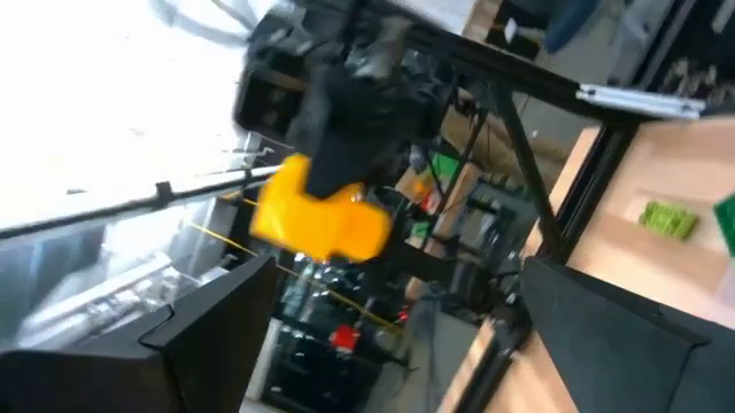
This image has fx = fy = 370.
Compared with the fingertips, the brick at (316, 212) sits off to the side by 3.5 centimeters to the left.
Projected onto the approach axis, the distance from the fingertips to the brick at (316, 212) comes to 6.3 centimeters.
